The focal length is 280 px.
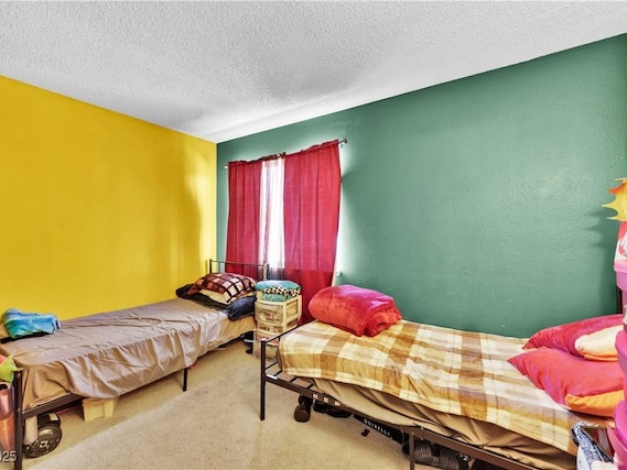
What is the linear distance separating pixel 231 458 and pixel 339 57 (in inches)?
109

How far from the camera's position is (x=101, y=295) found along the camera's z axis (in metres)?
2.88

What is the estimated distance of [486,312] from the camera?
231 cm

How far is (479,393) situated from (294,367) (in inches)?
42.6

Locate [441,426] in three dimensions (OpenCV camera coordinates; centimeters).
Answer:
(66, 100, 149)

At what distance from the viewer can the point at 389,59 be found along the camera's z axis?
211 centimetres

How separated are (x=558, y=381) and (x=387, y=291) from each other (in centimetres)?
148

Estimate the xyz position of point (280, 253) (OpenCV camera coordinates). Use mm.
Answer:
(-403, 227, 3410)

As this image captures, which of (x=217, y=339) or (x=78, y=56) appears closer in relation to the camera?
(x=78, y=56)

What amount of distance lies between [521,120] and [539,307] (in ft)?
4.60

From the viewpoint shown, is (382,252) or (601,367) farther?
(382,252)

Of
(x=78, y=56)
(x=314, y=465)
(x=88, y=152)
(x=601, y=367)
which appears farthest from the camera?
(x=88, y=152)

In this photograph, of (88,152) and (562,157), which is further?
(88,152)

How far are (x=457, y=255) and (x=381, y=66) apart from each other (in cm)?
164

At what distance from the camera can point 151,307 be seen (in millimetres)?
3075

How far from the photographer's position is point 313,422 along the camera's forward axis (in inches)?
82.1

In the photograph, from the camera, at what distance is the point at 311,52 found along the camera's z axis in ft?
6.61

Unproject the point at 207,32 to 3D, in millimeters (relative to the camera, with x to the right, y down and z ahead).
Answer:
(-678, -1294, 1798)

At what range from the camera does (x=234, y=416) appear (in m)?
2.12

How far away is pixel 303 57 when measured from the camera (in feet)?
6.82

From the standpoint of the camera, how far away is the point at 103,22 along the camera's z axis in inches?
66.7

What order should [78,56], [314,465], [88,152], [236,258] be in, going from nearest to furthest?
1. [314,465]
2. [78,56]
3. [88,152]
4. [236,258]

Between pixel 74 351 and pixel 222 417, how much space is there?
1135mm
